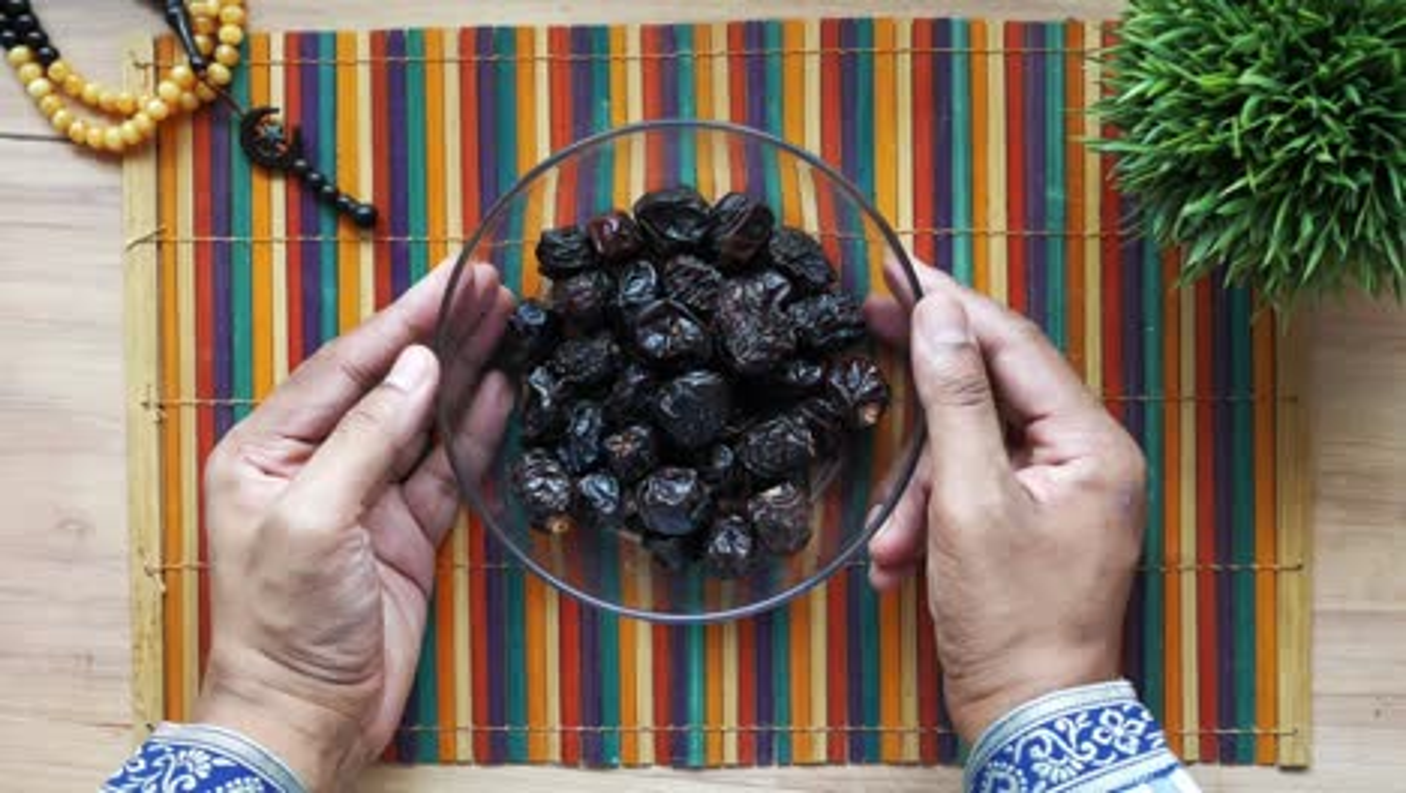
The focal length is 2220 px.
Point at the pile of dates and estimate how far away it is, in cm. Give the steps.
Pixel: (686, 379)
Endpoints: (650, 551), (731, 193)
Span in the image = √((731 - 650)² + (551 - 193)²) = 367 px
True span ≈ 12.4 cm
Distance = focal length × true span / span in the image = 2220 × 12.4 / 367 = 75.0 cm
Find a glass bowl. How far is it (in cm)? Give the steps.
Pixel: (830, 482)
Endpoints: (662, 121), (710, 620)
Span in the image = √((710 - 662)² + (620 - 121)²) = 501 px
True span ≈ 17.3 cm
Distance = focal length × true span / span in the image = 2220 × 17.3 / 501 = 76.7 cm
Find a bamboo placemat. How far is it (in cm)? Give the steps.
Pixel: (947, 199)
Endpoints: (127, 271), (1299, 479)
Span in the image = √((1299 - 127)² + (479 - 271)²) = 1190 px
True span ≈ 43.5 cm
Distance = focal length × true span / span in the image = 2220 × 43.5 / 1190 = 81.2 cm
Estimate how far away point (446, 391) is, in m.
0.754
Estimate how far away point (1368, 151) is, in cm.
69.3
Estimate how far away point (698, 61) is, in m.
0.806
